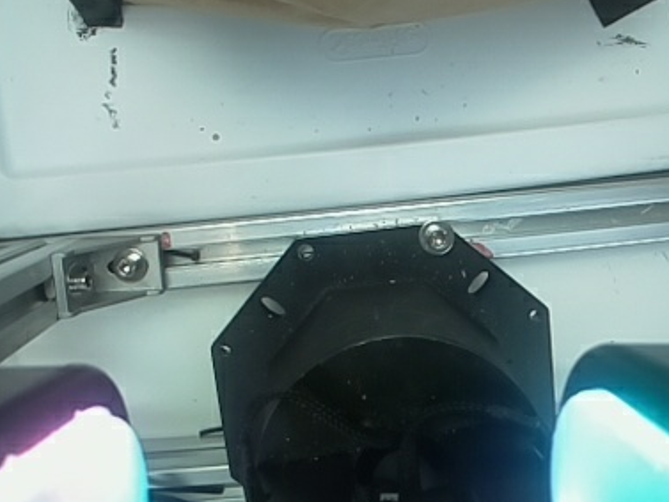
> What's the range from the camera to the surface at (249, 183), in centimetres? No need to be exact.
26 cm
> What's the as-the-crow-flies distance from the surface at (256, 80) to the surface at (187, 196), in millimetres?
60 mm
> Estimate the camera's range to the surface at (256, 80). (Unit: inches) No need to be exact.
10 in
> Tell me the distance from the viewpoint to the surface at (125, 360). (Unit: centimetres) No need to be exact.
26 cm
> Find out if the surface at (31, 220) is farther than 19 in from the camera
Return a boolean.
false
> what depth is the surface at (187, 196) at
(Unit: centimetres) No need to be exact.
26 cm
